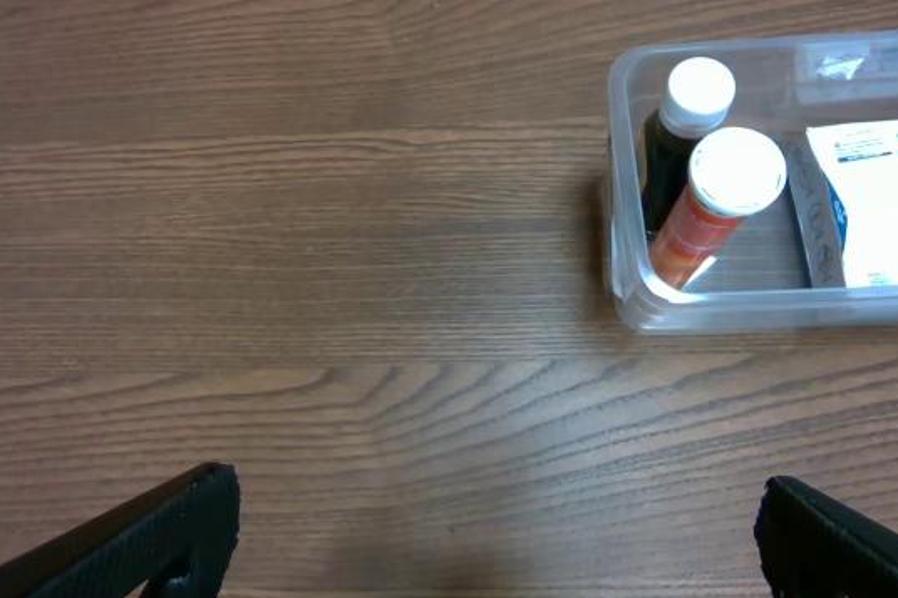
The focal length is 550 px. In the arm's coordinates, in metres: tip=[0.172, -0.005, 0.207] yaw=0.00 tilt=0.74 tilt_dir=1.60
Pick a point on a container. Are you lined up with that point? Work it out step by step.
Container: pixel (816, 81)
Spot straight below the gripper: (501, 474)
Error right in the picture ~ 0.161 m
Error up in the picture ~ 0.197 m
Picture right, in the arm's axes = (cos(yaw), sin(yaw)) = (cos(0.00), sin(0.00)) = (1.000, 0.000)
Picture up, in the arm's axes = (-sin(yaw), cos(yaw)) = (0.000, 1.000)
Move = error right * picture right + error up * picture up = 0.161 * (1.000, 0.000) + 0.197 * (0.000, 1.000) = (0.161, 0.197) m
New position = tip + move = (0.172, -0.005) + (0.161, 0.197) = (0.333, 0.192) m
Length of the move = sqrt(0.161**2 + 0.197**2) = 0.254 m
Lined up (within 0.02 m)? 0.254 >= 0.02, so no
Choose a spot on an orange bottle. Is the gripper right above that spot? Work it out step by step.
Orange bottle: pixel (738, 173)
Spot straight below the gripper: (501, 474)
Error right in the picture ~ 0.085 m
Error up in the picture ~ 0.107 m
Picture right, in the arm's axes = (cos(yaw), sin(yaw)) = (cos(0.00), sin(0.00)) = (1.000, 0.000)
Picture up, in the arm's axes = (-sin(yaw), cos(yaw)) = (0.000, 1.000)
Move = error right * picture right + error up * picture up = 0.085 * (1.000, 0.000) + 0.107 * (0.000, 1.000) = (0.085, 0.107) m
New position = tip + move = (0.172, -0.005) + (0.085, 0.107) = (0.257, 0.102) m
Length of the move = sqrt(0.085**2 + 0.107**2) = 0.137 m
Lined up (within 0.02 m)? 0.137 >= 0.02, so no
